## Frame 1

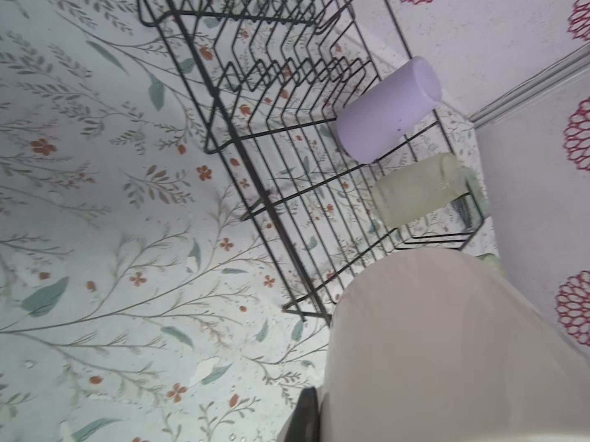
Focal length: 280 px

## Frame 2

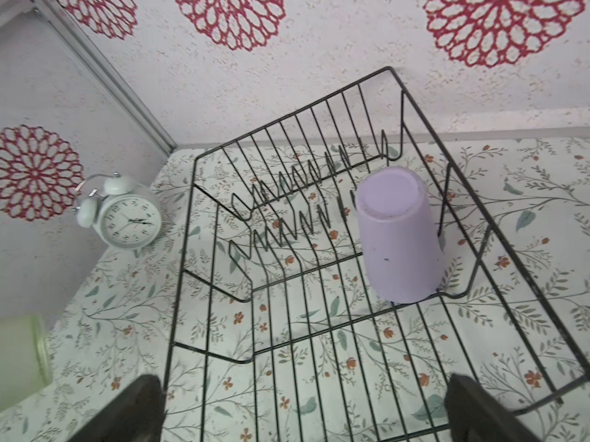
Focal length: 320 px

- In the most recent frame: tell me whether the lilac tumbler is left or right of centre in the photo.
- right
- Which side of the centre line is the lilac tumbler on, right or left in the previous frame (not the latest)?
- right
